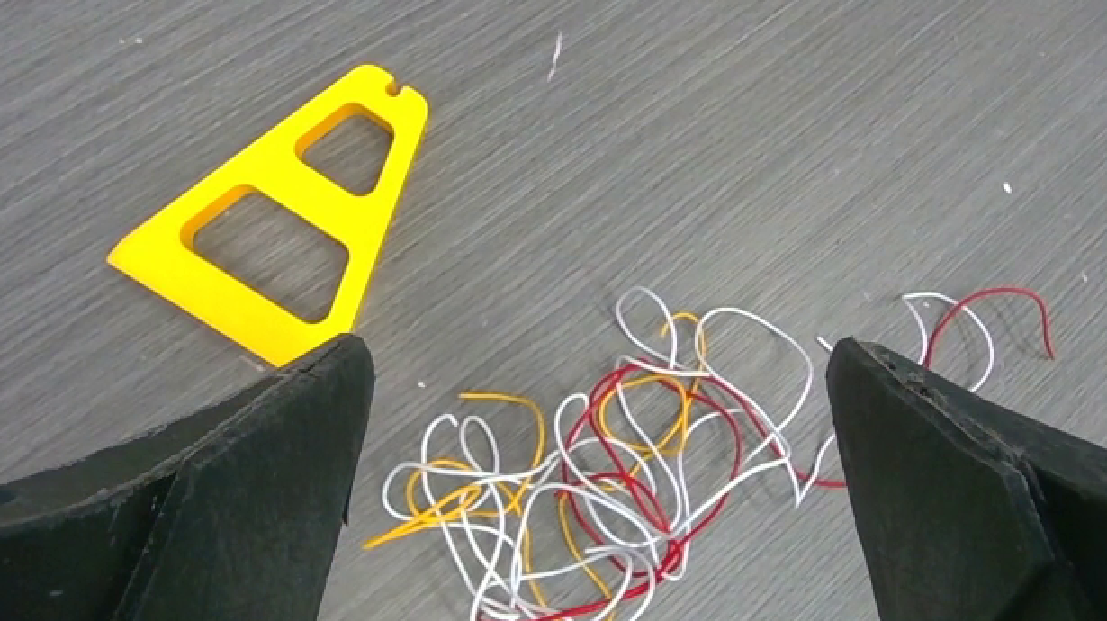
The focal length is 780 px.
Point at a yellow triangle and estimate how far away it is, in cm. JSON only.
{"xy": [269, 170], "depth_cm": 31.1}
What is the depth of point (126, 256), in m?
0.29
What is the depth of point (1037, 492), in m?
0.08
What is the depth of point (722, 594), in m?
0.34
